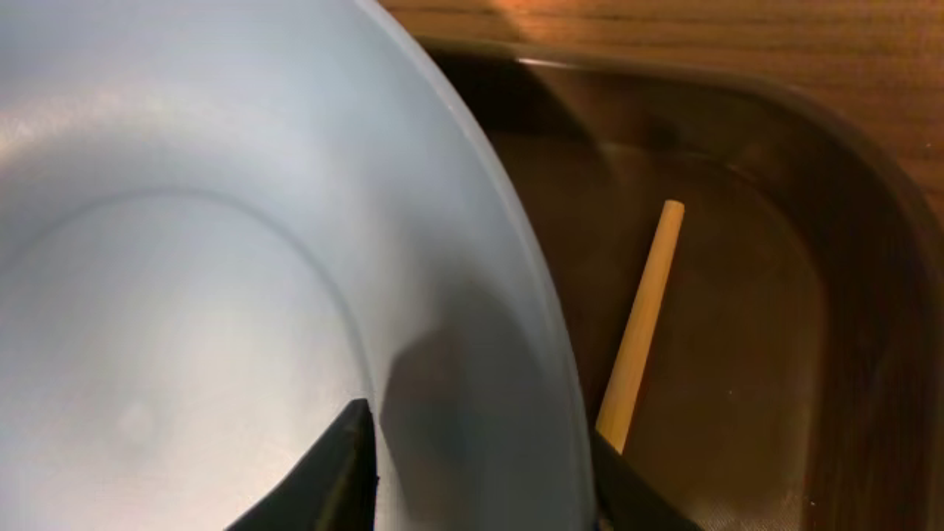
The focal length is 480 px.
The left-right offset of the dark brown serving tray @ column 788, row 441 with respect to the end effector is 6.7 centimetres right.
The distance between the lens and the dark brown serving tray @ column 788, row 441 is 9.8 centimetres.
